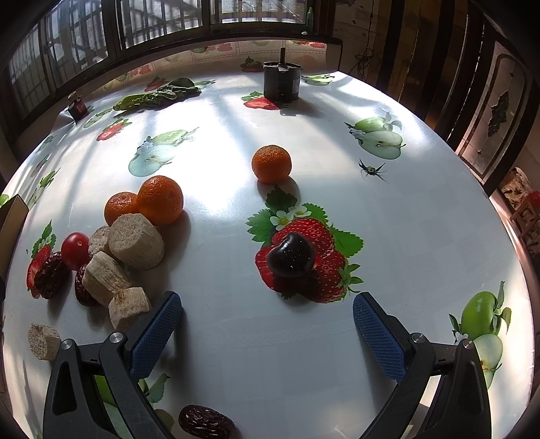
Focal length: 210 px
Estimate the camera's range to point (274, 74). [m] About 0.241 metres.
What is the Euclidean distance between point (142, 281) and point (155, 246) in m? About 0.028 metres apart.
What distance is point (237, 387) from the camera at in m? Point (237, 387) sits about 0.086 metres away.
